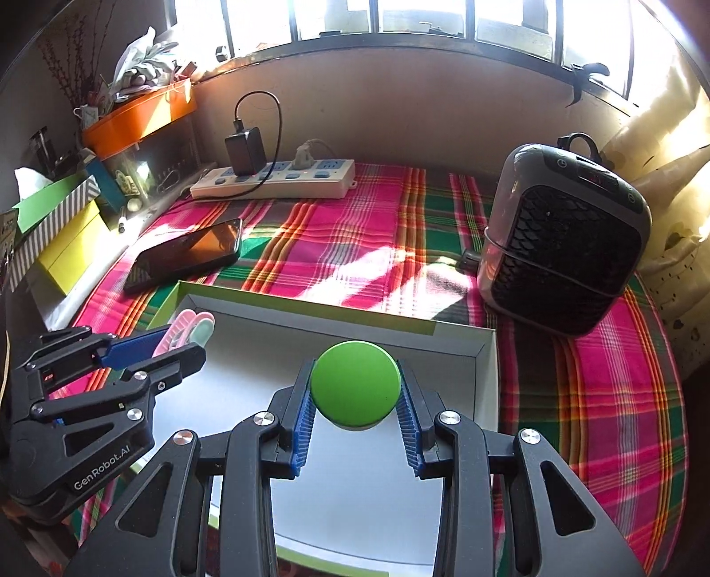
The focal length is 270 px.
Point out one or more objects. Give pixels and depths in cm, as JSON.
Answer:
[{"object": "small heater", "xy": [564, 239], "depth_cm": 12.5}, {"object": "plaid cloth", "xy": [355, 248], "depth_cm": 25.5}]

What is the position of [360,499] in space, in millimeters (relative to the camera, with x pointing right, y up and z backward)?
(4, -113, -122)

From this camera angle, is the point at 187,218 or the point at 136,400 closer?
the point at 136,400

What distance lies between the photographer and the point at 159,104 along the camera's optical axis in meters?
0.290

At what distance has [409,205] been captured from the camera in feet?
1.000

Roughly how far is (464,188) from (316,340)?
0.951 ft

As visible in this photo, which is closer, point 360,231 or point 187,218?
point 360,231

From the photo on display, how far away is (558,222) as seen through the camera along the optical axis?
122mm

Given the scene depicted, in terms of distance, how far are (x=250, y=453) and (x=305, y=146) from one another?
0.370 meters

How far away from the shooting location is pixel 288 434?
71mm

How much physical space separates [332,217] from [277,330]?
152mm

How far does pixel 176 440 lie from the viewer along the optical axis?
6.0 centimetres

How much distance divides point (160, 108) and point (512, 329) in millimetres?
585

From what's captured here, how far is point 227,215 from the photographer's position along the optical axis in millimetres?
327

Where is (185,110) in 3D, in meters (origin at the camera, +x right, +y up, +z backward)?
(-0.313, 0.351, -0.349)

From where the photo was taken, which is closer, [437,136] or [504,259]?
[504,259]

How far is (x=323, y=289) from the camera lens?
22.4 centimetres

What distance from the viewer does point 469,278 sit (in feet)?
0.730
